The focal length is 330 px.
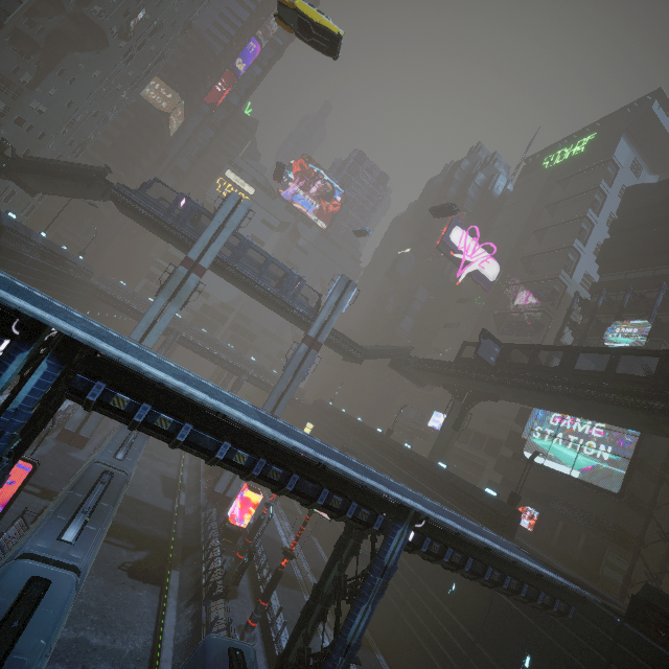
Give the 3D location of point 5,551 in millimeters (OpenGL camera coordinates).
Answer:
(-15587, -10284, -15859)

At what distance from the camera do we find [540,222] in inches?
2400

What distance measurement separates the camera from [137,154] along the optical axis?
73312 mm

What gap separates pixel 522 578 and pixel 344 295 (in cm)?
2803

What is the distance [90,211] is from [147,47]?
3336 centimetres

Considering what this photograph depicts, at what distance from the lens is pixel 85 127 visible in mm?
52125

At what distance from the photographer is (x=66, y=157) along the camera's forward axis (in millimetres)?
51344

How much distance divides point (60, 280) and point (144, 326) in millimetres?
18192

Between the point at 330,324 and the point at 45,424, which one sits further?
the point at 330,324

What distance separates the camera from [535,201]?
65.6 metres

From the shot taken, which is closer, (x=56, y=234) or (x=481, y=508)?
(x=481, y=508)

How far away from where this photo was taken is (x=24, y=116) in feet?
147

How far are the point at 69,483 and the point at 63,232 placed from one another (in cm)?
6505

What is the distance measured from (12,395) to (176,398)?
5689 mm

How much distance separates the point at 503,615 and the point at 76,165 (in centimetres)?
4703

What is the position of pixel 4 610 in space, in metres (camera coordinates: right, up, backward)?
(-10.34, -8.67, -10.48)

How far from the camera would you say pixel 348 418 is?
4916 cm

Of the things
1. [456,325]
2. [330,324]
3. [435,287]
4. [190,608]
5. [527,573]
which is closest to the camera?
[527,573]

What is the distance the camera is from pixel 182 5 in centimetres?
5666

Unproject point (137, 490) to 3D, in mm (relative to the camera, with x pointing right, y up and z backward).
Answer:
(-17598, -13957, -29875)

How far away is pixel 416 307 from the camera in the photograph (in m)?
78.1

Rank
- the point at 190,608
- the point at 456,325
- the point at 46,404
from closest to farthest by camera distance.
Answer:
1. the point at 46,404
2. the point at 190,608
3. the point at 456,325

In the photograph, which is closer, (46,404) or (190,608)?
(46,404)
